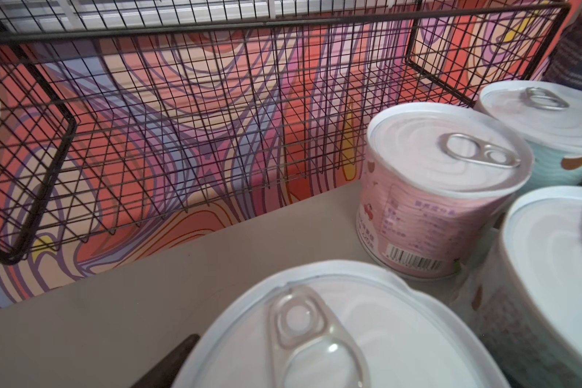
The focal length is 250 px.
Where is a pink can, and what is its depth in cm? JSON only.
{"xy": [449, 164], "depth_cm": 11.0}
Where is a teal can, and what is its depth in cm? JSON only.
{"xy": [575, 130], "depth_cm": 12.9}
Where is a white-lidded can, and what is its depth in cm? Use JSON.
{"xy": [563, 302], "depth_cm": 6.8}
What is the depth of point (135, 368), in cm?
11.1
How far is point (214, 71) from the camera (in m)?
0.277
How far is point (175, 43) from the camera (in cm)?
24.6
